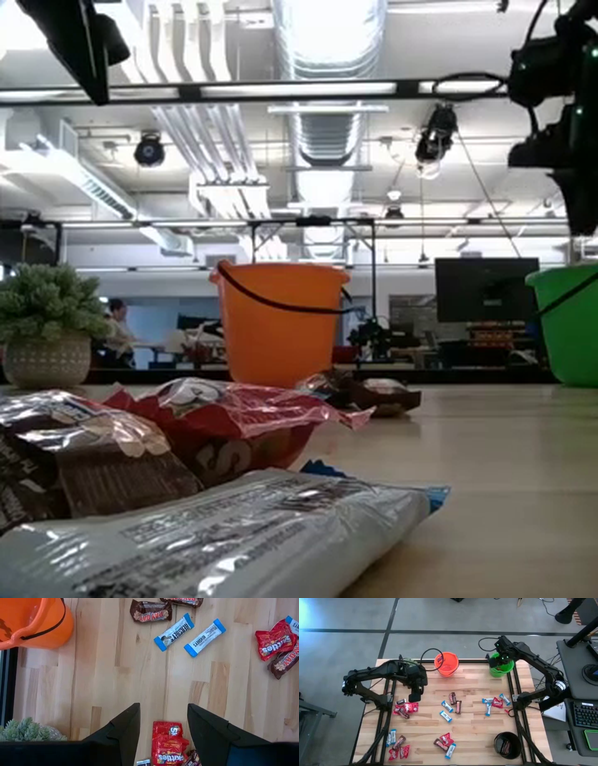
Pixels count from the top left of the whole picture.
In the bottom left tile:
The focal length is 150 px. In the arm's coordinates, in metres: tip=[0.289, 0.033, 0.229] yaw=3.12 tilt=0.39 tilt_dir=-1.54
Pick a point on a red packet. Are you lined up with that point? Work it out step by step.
Red packet: pixel (167, 747)
Spot straight below the gripper: (158, 696)
Offset right in the picture ≈ 0.016 m
Offset up in the picture ≈ -0.109 m
Picture right, in the arm's axes = (cos(yaw), sin(yaw)) = (cos(3.12), sin(3.12)) = (-1.000, 0.022)
Picture up, in the arm's axes = (-sin(yaw), cos(yaw)) = (-0.022, -1.000)
Move = offset right × picture right + offset up × picture up = 0.016 × (-1.000, 0.022) + (-0.109) × (-0.022, -1.000) = (-0.014, 0.109) m
New position = tip + move = (0.289, 0.033) + (-0.014, 0.109) = (0.275, 0.142) m
Distance to move = √((-0.014)² + 0.109²) = 0.110 m
Lined up (within 0.02 m)? 0.110 ≥ 0.02, so no
